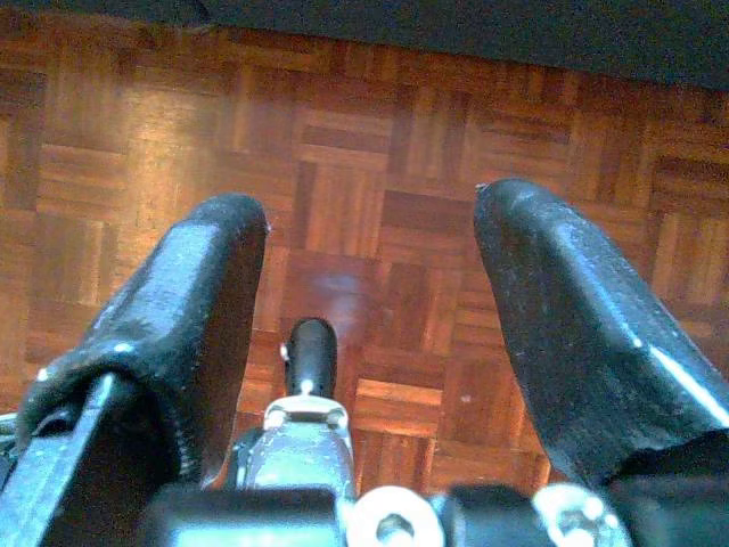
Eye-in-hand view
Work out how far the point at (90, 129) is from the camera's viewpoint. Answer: 684 mm
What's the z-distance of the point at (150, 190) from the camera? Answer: 685 mm
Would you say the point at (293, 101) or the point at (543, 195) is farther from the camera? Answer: the point at (293, 101)
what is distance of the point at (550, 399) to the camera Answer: 72 mm
